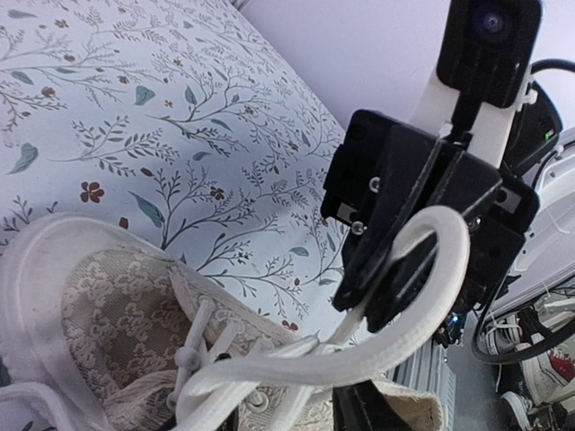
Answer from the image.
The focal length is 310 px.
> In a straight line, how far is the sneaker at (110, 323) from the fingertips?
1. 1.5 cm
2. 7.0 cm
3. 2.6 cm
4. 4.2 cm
2
